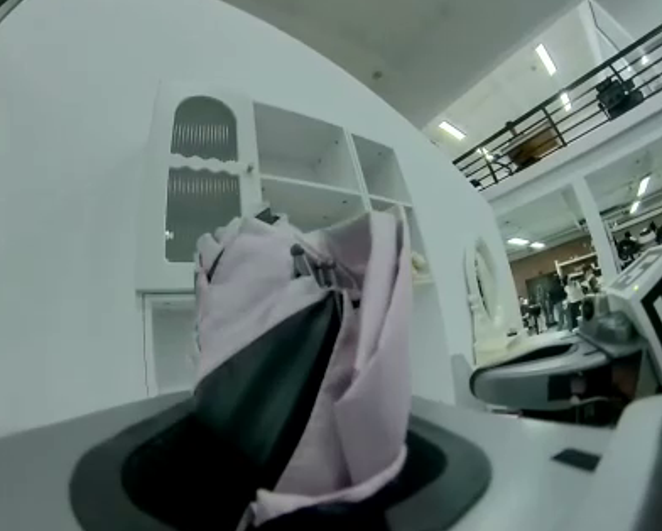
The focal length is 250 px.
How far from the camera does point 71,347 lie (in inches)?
17.76

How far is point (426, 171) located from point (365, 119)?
0.554m

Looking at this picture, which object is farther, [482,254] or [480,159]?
[480,159]

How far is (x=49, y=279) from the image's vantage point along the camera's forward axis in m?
0.450

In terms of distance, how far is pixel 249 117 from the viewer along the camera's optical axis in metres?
0.680

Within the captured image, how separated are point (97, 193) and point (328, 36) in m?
4.716

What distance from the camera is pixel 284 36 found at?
141.3cm

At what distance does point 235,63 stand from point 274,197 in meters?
0.950

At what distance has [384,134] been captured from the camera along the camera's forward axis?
1.565 metres

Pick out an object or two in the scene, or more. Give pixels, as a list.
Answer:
- umbrella [318, 312]

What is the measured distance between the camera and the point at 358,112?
1500 mm

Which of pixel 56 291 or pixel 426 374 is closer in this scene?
pixel 56 291

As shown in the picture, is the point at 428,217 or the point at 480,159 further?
the point at 480,159

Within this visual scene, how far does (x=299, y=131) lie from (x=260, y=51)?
856 mm

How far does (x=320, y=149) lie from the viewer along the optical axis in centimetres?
102.3

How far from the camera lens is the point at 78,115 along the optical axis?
1.875 ft

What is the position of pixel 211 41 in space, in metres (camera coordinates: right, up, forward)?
(-0.593, 1.252, 1.027)

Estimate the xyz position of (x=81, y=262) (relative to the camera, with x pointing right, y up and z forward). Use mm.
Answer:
(-706, 6, 518)
